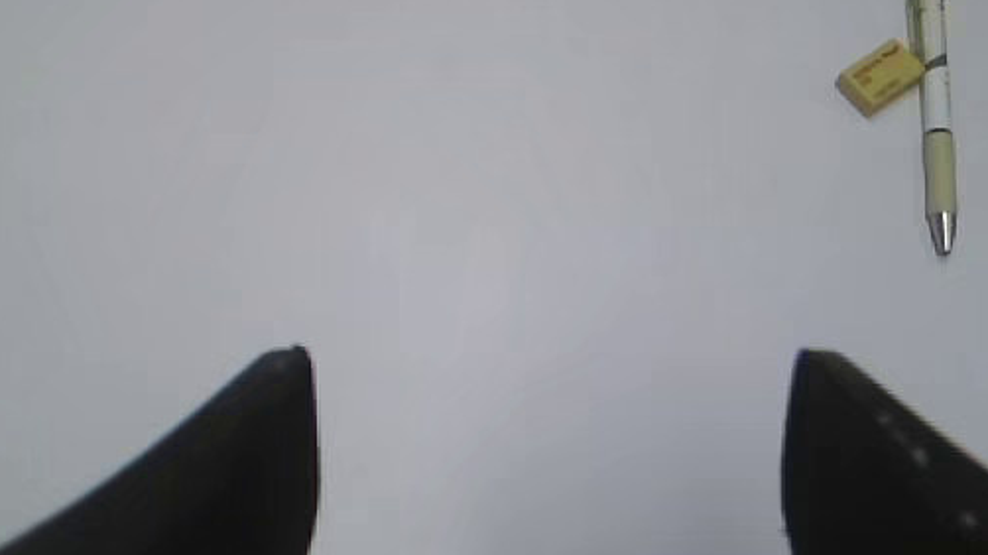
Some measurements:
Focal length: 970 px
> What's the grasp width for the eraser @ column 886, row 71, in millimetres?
21 mm
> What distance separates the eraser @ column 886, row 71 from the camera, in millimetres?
421 mm
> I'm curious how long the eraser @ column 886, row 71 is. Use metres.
0.034 m
